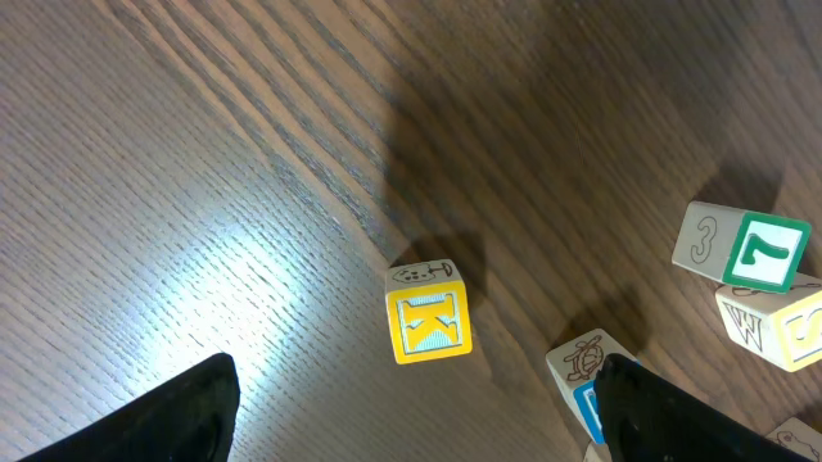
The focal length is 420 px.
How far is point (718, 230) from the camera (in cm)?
16.7
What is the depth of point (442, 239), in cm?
18.1
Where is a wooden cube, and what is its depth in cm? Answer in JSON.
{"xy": [427, 300], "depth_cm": 15.4}
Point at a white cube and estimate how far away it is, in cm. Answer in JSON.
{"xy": [772, 321], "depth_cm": 16.8}
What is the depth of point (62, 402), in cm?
18.4
